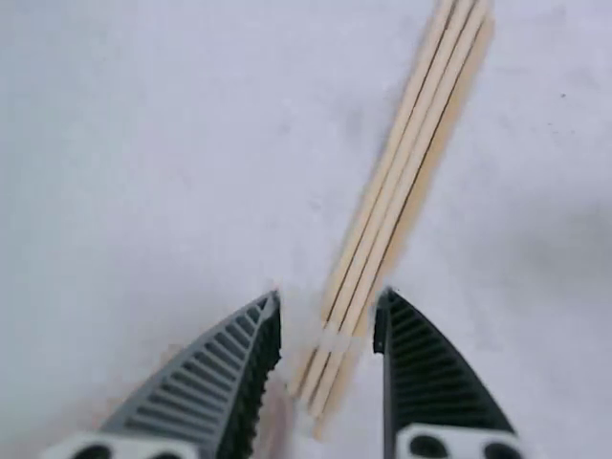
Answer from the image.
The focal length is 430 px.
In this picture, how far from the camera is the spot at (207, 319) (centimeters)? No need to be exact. The distance between the lens and the spot at (207, 319) is 22 centimeters.
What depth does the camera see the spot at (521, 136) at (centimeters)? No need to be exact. From where the picture was taken, the spot at (521, 136) is about 17 centimeters away.
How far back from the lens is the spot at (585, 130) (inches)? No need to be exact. Looking through the camera, the spot at (585, 130) is about 7 inches away.
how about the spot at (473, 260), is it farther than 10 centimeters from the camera Yes
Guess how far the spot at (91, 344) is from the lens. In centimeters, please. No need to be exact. The spot at (91, 344) is at a depth of 24 centimeters.
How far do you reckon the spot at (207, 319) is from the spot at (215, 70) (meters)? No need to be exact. The direct distance between the spot at (207, 319) and the spot at (215, 70) works out to 0.12 meters.
